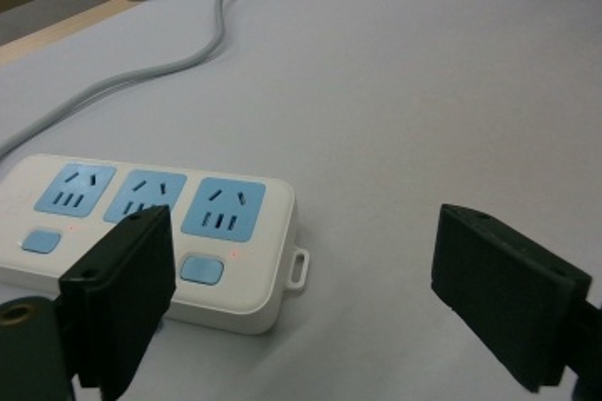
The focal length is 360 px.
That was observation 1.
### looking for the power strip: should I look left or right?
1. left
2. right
1

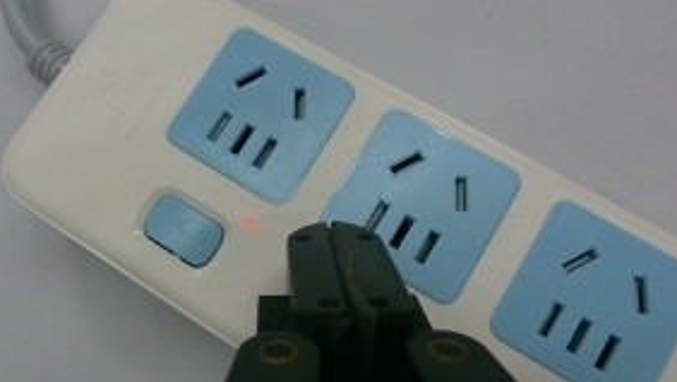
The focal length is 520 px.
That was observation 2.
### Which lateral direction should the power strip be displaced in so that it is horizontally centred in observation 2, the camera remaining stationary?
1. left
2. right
2

